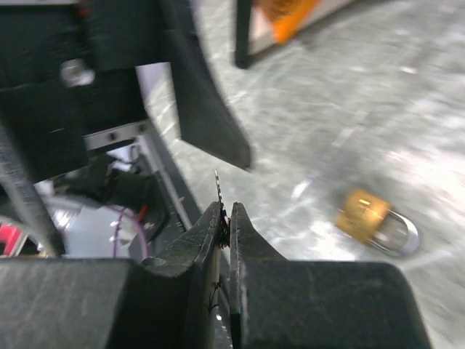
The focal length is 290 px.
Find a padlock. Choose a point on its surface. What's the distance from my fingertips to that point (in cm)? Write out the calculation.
Where the fingertips would meet: at (227, 208), depth: about 14.9 cm
Padlock: at (364, 212), depth: about 21.8 cm
Ahead = object depth - fingertip depth = 21.8 - 14.9 = 6.9 cm
Right of the fingertips: about 10.2 cm
Down from the fingertips: about 1.2 cm
Straight-line distance = sqrt(ahead^2 + right^2 + down^2) = sqrt(6.9^2 + 10.2^2 + 1.2^2) = 12.4 cm
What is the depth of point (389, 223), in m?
0.214
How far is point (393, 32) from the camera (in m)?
0.263
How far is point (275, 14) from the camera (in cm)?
32.1
